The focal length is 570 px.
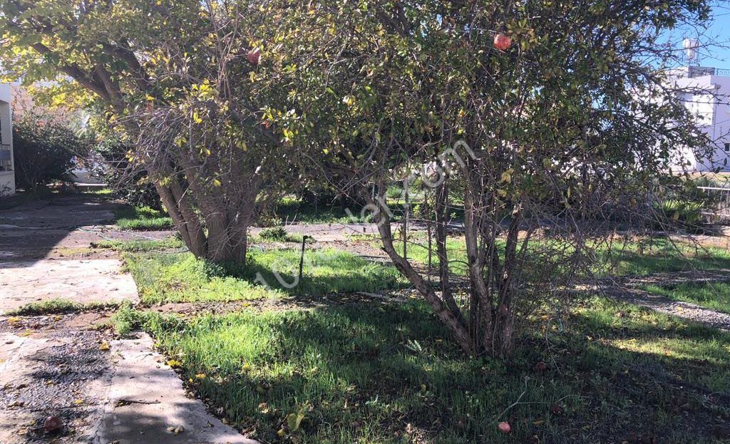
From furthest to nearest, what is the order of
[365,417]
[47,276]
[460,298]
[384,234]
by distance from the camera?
1. [47,276]
2. [460,298]
3. [384,234]
4. [365,417]

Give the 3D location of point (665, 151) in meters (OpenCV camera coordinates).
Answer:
(2.13, -0.50, 4.01)

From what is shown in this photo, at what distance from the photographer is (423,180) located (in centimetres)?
417

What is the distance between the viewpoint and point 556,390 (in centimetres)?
430

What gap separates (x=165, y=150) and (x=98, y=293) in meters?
3.11

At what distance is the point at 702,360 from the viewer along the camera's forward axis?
517 centimetres

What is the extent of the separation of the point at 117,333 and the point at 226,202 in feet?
5.62

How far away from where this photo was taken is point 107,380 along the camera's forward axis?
4.52 m

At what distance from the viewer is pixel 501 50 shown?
3.77 m

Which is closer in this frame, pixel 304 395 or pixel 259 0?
pixel 304 395

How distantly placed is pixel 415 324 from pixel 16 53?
692cm

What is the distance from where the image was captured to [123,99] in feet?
22.0

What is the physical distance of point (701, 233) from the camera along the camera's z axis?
4.35m

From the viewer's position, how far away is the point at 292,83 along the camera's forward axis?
13.4 ft

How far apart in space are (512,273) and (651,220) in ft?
3.75

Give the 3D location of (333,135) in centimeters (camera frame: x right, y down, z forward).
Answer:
(-22, -62, 405)

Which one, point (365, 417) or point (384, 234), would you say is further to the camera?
point (384, 234)

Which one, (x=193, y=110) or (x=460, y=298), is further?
(x=460, y=298)

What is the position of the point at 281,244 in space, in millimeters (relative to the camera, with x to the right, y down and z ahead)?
(-1839, 505, 12523)

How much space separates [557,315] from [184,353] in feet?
10.5

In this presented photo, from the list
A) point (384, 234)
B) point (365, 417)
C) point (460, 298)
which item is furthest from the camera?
point (460, 298)

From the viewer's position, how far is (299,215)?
57.0ft

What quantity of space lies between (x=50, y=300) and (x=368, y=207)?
4.72m
